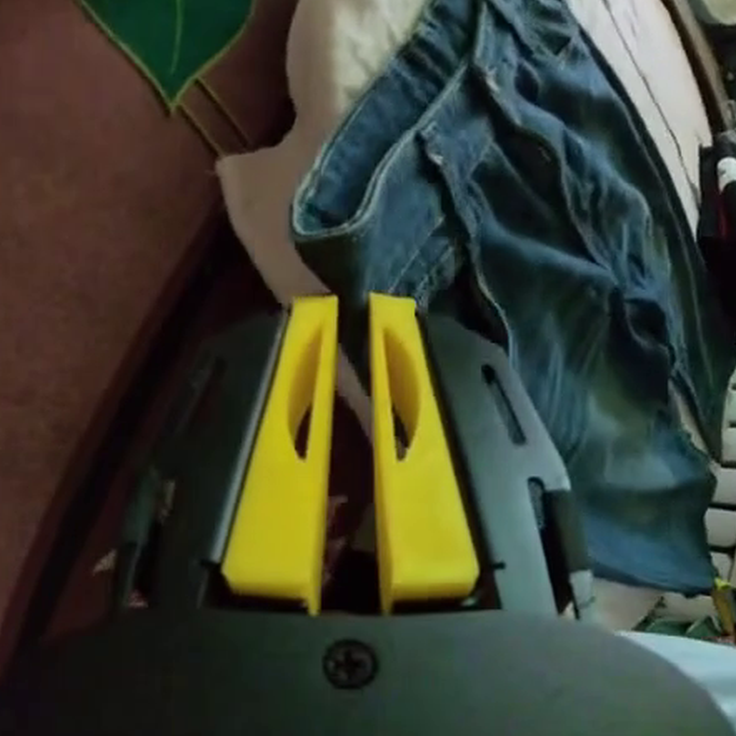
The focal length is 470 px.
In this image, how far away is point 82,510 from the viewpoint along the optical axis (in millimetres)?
248

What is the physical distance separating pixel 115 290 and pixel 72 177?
0.243 feet

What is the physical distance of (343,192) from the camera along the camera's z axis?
0.762 feet

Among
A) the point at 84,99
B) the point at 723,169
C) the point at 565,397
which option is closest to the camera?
the point at 84,99

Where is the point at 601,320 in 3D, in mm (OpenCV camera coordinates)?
(220, -40, 409)

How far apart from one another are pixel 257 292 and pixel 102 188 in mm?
121

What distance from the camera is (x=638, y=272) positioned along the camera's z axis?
1.583ft

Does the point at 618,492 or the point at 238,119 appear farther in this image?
the point at 618,492

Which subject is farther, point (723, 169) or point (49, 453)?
point (723, 169)

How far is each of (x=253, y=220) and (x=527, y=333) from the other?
0.208 meters

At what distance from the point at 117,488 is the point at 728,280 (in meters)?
1.054

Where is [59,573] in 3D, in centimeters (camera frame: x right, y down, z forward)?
(-18.6, 13.3, 23.9)

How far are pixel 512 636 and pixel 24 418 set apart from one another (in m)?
0.273

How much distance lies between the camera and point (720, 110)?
1016 millimetres

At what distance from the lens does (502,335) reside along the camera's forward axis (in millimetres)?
306

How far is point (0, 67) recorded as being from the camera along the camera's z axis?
191mm

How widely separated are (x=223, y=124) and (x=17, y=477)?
0.261m

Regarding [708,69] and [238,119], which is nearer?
[238,119]

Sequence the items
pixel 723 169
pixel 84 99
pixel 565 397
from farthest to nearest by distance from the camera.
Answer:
pixel 723 169 → pixel 565 397 → pixel 84 99

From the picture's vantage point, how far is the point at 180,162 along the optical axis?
26.8 centimetres

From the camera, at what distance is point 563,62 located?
0.364m

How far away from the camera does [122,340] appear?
0.258 m

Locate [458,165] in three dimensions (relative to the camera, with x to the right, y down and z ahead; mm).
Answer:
(58, -127, 275)
